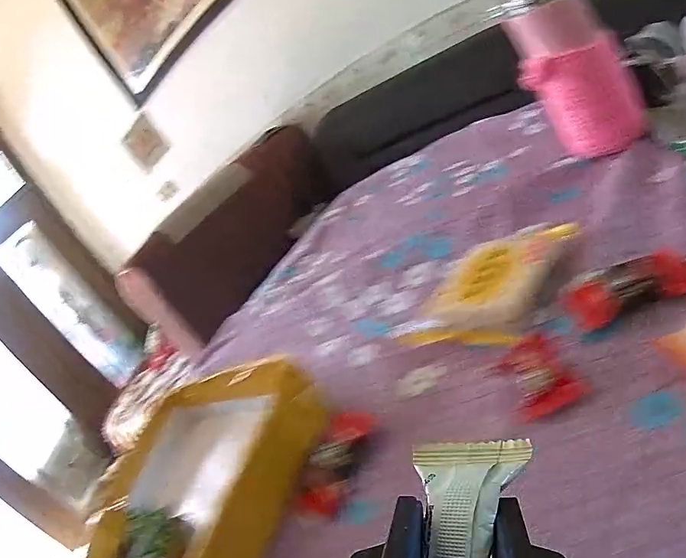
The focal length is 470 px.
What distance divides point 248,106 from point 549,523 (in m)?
2.236

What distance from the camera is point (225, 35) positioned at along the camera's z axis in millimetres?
1907

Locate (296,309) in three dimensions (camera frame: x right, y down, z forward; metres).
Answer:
(-0.046, 0.029, 0.466)

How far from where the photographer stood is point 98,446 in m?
2.820

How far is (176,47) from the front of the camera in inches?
79.68

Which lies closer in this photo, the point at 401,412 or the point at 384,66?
the point at 401,412

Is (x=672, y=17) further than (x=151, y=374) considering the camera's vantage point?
No

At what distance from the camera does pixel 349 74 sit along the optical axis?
5.939 ft

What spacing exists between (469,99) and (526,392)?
1.418m

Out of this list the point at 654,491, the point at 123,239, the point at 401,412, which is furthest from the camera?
the point at 123,239

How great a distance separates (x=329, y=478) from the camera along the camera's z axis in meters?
0.240

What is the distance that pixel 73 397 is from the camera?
2.809 metres

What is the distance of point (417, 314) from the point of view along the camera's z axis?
330mm

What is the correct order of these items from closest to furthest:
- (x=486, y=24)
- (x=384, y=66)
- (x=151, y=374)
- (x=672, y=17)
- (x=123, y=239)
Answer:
1. (x=672, y=17)
2. (x=486, y=24)
3. (x=384, y=66)
4. (x=151, y=374)
5. (x=123, y=239)

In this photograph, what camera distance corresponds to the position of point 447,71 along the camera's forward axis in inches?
57.02

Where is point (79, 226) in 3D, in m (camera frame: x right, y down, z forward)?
(-2.017, -0.502, 3.191)

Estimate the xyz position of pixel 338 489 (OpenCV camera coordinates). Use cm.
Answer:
(-0.5, 11.1, 23.5)

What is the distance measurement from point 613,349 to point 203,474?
318 mm

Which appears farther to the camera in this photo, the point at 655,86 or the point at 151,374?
the point at 151,374

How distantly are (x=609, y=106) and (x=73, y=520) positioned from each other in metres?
3.416

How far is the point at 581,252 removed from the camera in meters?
0.258

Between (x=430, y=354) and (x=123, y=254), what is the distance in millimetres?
3420

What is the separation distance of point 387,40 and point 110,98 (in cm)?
166.8
